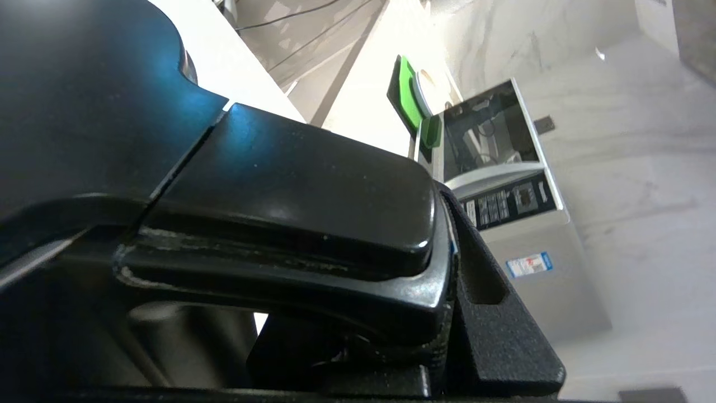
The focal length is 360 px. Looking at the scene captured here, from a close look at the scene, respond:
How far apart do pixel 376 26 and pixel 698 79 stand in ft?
3.12

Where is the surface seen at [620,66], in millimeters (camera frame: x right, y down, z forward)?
(923, -493, 1289)

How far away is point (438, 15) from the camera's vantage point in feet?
5.05

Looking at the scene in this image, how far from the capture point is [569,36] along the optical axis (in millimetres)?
1443

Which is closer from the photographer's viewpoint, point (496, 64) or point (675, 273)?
point (675, 273)

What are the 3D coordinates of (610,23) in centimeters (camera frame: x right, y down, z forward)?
(95.6, -69.6, 138.5)

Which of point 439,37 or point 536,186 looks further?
point 439,37

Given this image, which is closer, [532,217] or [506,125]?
[532,217]

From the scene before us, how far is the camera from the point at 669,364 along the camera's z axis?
2.105ft

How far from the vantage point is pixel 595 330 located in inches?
29.15

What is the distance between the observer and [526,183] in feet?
1.96

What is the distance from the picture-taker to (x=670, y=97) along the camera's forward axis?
1.06 m

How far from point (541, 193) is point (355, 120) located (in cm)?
37.2

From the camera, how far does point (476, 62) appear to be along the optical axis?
1.58 metres

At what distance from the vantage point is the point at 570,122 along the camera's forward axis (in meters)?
1.22

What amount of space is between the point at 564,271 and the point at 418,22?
4.437 feet

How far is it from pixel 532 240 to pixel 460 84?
125.2 centimetres

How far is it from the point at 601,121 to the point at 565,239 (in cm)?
80.9

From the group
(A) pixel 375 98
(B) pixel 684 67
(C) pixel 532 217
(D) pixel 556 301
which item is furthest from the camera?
(B) pixel 684 67

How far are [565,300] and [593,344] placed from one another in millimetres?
165

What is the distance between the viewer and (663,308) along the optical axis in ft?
2.31

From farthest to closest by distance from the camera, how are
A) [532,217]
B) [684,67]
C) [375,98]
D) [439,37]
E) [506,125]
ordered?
[439,37]
[684,67]
[375,98]
[506,125]
[532,217]

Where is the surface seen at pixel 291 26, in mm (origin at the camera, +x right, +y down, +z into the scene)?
(-292, -732, 1486)
